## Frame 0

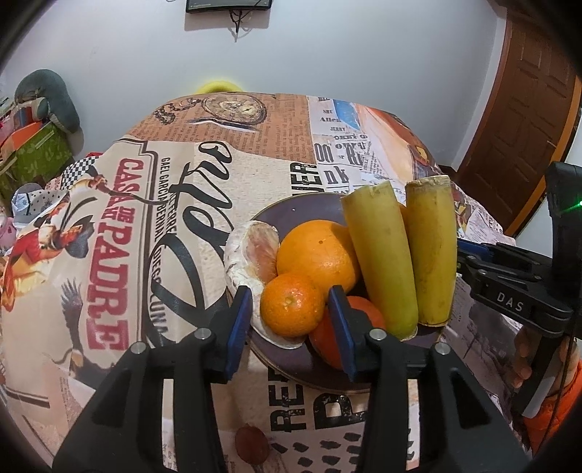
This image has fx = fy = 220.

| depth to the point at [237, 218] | 8.9 inches |
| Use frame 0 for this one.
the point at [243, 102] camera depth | 15.7 inches |
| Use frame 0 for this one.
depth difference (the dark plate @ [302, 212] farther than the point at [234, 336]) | 5.6 inches |
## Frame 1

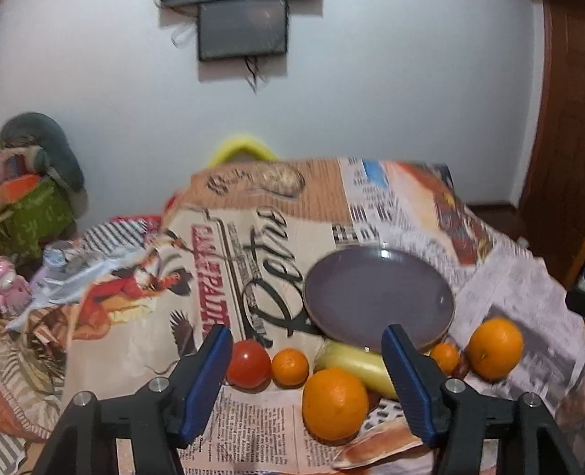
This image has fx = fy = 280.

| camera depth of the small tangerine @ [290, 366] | 9.7 inches |
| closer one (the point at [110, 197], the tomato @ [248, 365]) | the tomato @ [248, 365] |
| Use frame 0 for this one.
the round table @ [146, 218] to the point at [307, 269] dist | 7.1 inches |
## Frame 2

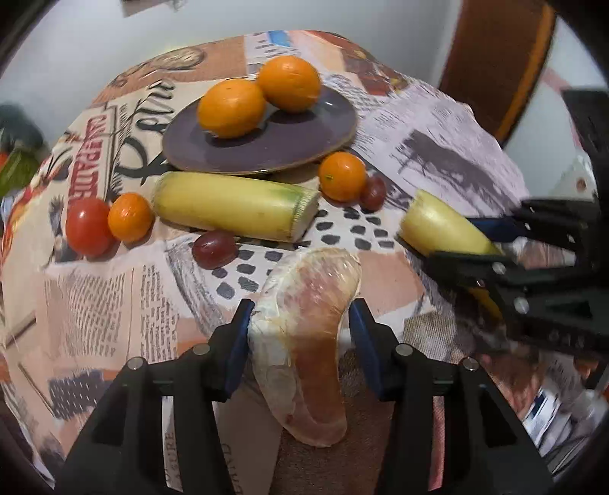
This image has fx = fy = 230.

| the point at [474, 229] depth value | 4.6 inches |
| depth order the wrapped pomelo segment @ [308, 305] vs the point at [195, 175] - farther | the point at [195, 175] |
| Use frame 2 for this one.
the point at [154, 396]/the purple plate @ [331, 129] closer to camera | the point at [154, 396] |
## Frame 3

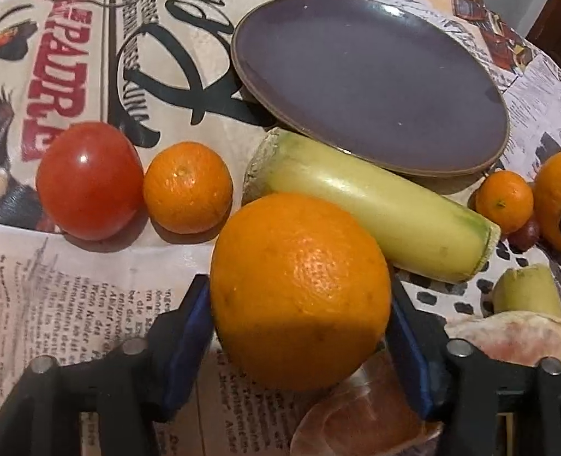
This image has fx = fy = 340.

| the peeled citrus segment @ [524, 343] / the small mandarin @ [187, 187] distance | 5.3 inches |
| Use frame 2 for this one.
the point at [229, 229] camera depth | 5.3 inches |
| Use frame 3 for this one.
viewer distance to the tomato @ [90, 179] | 4.3 inches |
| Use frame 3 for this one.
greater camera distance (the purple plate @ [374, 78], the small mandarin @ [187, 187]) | the purple plate |
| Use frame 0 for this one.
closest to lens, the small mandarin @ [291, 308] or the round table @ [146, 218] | the small mandarin |
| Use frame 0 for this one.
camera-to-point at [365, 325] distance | 3.3 inches |
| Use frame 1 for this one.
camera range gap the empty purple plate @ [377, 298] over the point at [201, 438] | 6.0 inches |
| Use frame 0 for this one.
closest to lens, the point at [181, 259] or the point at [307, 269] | the point at [307, 269] |
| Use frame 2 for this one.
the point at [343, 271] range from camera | 4.9 inches |
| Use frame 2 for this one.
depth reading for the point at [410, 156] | 7.9 inches |
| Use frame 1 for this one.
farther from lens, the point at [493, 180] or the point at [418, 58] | the point at [493, 180] |
